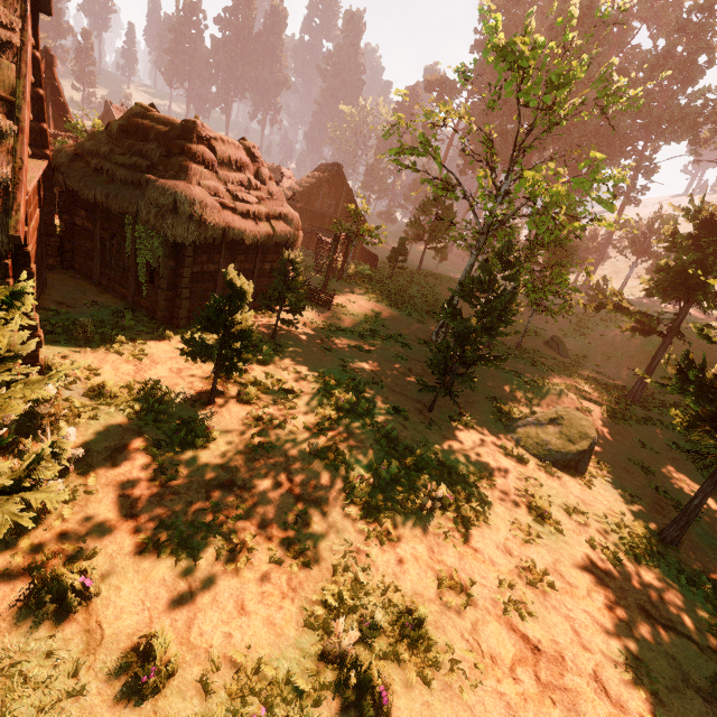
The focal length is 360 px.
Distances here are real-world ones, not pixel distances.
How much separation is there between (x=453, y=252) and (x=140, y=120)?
52469 millimetres

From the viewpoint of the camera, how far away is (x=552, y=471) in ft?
38.4

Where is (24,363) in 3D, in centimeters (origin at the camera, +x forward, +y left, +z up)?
(789, 736, -11)

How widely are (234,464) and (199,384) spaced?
3.22m

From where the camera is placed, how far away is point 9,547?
17.3 feet

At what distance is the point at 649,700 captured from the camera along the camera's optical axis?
5.87 meters

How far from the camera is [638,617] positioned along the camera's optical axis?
288 inches

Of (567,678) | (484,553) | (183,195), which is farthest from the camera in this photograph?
(183,195)

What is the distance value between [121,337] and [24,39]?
672cm

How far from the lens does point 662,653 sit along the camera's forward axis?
22.1 feet

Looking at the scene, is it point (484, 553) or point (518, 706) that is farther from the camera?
point (484, 553)

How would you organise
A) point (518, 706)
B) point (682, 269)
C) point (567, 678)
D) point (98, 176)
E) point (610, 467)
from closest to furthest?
1. point (518, 706)
2. point (567, 678)
3. point (98, 176)
4. point (610, 467)
5. point (682, 269)

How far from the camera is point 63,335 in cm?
993

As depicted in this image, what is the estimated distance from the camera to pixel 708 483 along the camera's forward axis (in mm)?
9172

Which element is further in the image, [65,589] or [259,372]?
[259,372]

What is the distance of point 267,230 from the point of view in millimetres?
14094

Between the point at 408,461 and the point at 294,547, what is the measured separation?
4130 mm

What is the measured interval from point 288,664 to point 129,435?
5.55 metres

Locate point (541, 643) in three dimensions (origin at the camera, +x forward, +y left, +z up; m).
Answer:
(6.25, -3.19, -4.97)

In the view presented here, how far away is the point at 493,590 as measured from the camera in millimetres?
6953

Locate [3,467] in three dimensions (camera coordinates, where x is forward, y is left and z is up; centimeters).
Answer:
(286, 283, -87)

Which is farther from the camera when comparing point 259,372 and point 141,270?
point 141,270

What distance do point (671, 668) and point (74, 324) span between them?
629 inches
